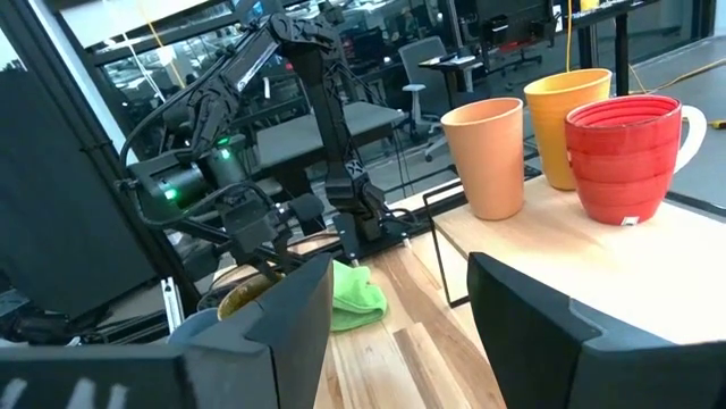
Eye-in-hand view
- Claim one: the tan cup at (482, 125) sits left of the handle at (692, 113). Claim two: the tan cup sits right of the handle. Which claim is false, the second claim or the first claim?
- The second claim
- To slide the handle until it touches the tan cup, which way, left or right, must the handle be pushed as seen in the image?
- Left
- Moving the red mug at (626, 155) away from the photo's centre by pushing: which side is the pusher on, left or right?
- Left
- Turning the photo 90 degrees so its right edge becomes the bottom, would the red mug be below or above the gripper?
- Below
